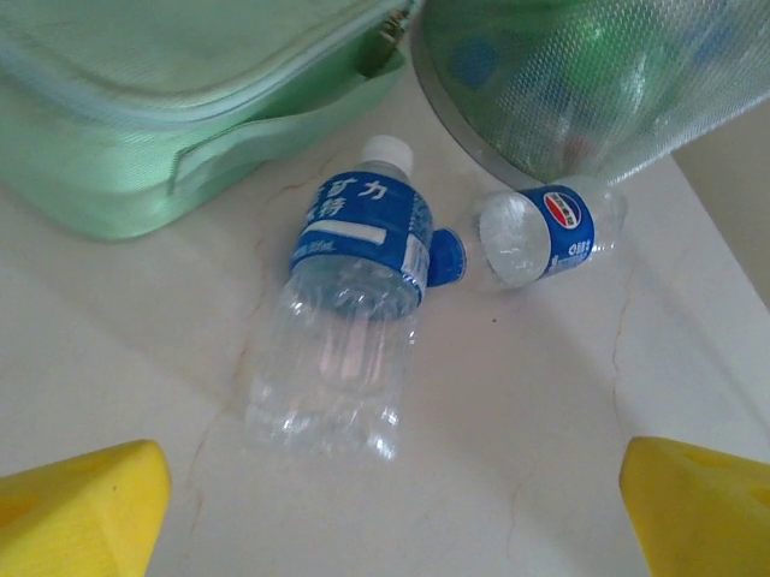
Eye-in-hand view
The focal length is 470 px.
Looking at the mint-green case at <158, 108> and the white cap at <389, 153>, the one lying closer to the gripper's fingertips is the mint-green case.
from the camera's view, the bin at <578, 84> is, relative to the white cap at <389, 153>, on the right.
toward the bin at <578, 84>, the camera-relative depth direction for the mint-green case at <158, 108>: farther
